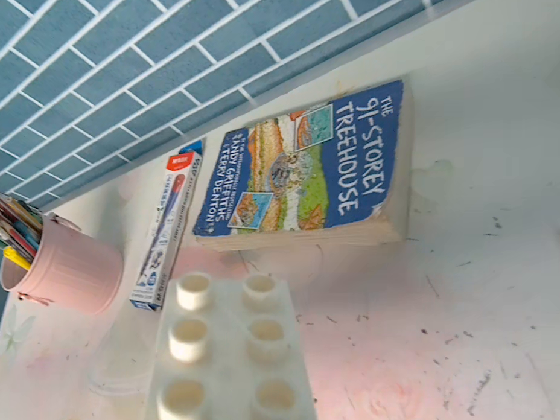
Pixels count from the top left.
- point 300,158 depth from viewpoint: 39 centimetres
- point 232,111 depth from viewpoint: 54 centimetres
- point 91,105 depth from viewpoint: 53 centimetres
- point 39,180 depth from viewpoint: 67 centimetres
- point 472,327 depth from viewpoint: 29 centimetres
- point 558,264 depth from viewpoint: 29 centimetres
